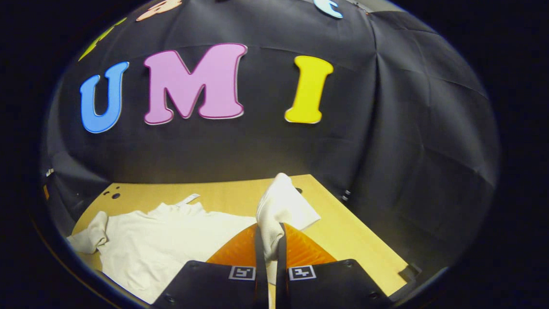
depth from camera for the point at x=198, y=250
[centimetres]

28.2 cm.

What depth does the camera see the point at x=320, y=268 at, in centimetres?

6.1 cm.

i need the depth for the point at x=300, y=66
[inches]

19.2 in.

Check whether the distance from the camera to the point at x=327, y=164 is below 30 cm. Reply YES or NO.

NO.

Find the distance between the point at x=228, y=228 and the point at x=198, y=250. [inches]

4.8 in.

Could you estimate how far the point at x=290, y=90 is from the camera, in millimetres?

531 mm.

